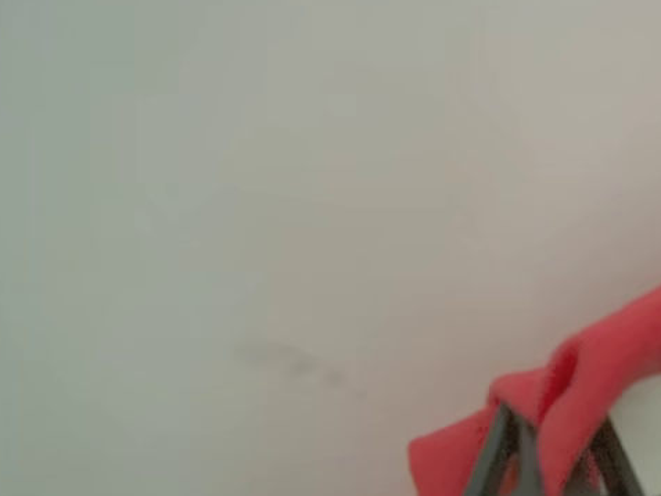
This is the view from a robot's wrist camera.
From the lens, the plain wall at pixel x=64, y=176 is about 8.0 inches away.
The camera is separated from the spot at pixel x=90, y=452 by 9.0 inches.
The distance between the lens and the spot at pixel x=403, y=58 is 8.5 inches.
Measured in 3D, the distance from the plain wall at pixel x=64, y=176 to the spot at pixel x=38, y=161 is 0.3 inches.
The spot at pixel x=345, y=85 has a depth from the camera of 8.4 inches.
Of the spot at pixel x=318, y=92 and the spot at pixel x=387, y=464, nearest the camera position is the spot at pixel x=318, y=92.
